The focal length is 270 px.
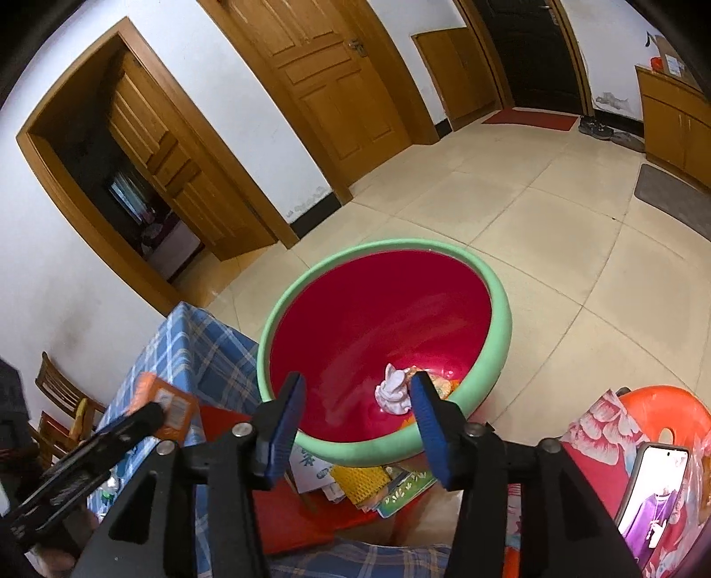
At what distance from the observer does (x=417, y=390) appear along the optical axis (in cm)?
10.7

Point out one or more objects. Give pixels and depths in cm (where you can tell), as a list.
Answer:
- phone (651,491)
- red basin (500,320): 17.0 cm
- orange stool (658,414)
- yellow net (360,483)

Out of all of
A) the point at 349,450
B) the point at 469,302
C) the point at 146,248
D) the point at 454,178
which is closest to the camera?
the point at 349,450

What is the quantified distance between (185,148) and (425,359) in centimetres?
182.4

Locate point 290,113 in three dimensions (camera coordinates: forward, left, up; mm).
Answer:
(1229, 373, 1116)

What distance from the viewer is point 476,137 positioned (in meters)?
1.545

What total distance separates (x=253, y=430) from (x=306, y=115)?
189.4 centimetres

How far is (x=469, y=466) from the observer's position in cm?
6.5

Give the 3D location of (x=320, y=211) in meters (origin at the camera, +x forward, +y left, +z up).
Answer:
(1.628, 0.227, 0.614)

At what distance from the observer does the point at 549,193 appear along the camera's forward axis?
35.89 inches

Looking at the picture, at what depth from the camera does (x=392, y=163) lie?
70.19 inches

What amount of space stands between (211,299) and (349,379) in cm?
181.0

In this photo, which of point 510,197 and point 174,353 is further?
point 510,197

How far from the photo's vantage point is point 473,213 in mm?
1064

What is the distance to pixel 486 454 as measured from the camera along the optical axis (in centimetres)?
6.4

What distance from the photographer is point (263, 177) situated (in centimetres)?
135.3

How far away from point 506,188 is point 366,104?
121.5 cm

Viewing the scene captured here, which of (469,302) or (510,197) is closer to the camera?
(469,302)
